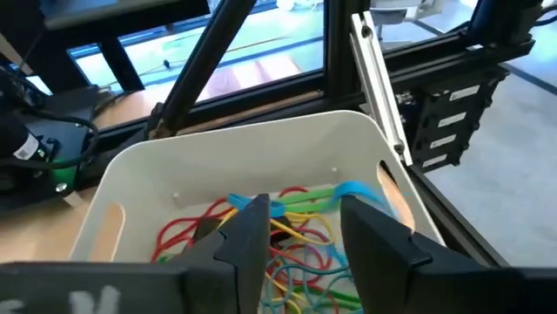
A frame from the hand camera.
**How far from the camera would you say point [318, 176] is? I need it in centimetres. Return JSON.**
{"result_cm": 25.8}

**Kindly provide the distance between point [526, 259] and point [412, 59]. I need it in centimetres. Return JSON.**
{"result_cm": 88.5}

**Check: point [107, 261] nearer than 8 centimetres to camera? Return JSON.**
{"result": false}

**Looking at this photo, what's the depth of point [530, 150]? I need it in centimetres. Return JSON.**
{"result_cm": 117.8}

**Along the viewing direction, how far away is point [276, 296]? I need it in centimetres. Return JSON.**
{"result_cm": 19.7}

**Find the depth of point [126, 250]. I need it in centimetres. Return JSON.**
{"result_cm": 19.8}

